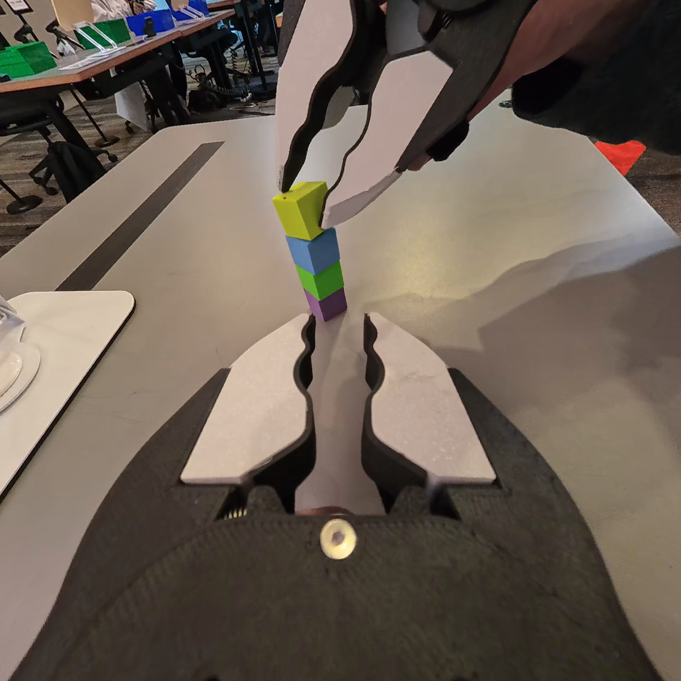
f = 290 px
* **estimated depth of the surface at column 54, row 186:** 246.9 cm.
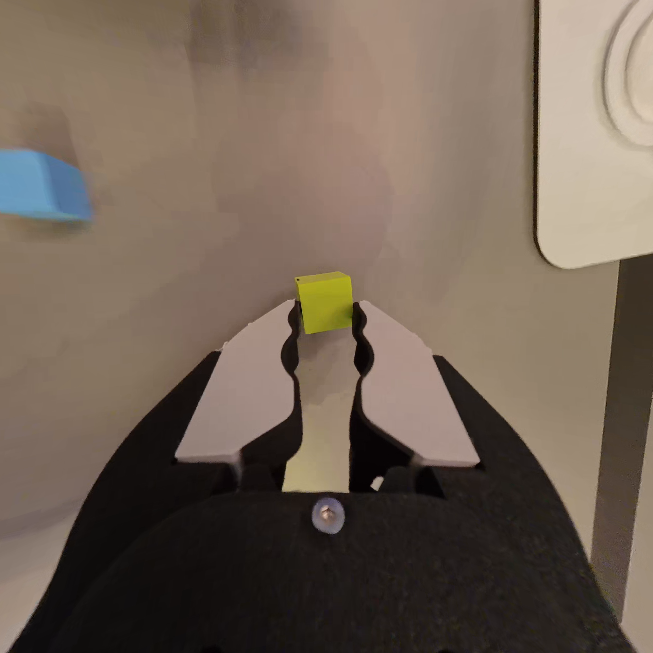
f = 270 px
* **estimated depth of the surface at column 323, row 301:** 13.4 cm.
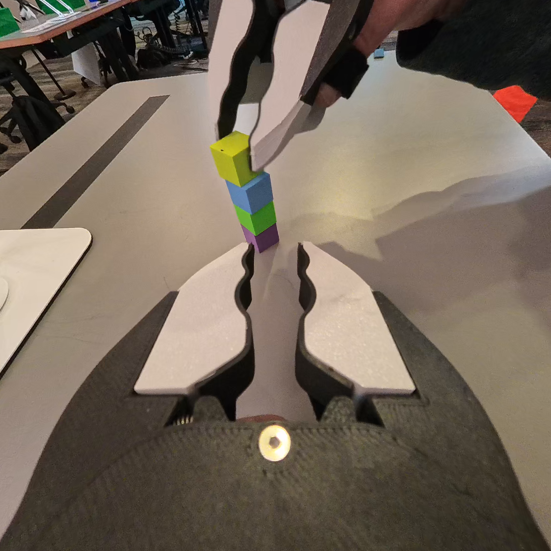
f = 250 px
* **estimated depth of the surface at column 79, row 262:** 27.1 cm.
